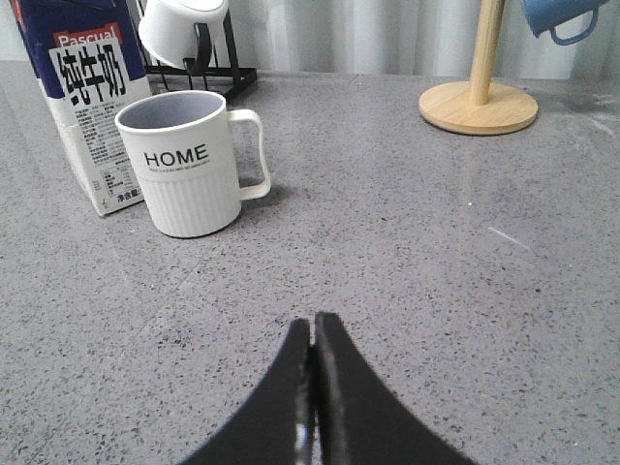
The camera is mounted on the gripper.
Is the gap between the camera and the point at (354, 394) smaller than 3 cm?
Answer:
No.
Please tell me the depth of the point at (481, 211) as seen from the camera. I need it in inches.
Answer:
14.7
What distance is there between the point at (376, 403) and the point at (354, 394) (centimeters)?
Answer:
0.4
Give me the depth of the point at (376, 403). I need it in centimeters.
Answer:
7.6
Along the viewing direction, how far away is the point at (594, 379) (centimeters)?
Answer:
24.2
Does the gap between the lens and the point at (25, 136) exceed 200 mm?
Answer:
Yes.
